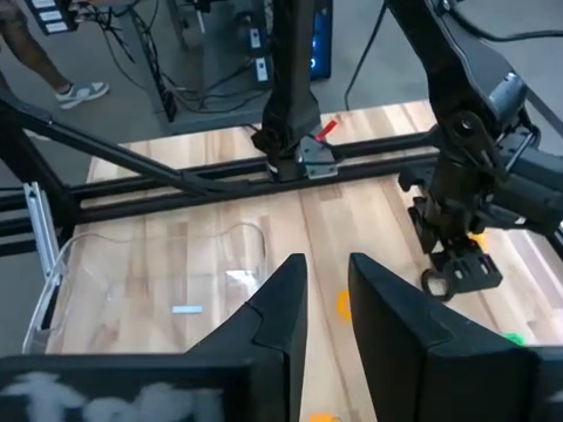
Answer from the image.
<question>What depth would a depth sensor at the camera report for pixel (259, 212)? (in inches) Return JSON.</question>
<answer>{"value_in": 24}</answer>
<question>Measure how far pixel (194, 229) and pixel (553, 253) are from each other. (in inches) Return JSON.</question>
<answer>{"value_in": 21}</answer>
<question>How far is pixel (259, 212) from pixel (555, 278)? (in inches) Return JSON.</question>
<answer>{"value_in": 17}</answer>
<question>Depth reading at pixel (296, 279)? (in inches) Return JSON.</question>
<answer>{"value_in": 3}</answer>
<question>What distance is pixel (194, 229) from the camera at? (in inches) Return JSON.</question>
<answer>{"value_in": 24}</answer>
